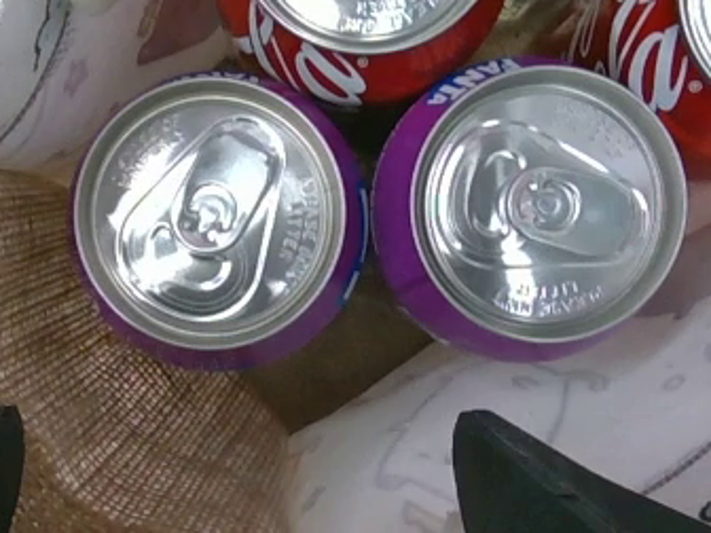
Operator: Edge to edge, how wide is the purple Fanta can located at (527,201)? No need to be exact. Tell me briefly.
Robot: 0.06 meters
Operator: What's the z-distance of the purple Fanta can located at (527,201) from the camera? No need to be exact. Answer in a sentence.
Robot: The camera is 0.16 meters from the purple Fanta can located at (527,201).
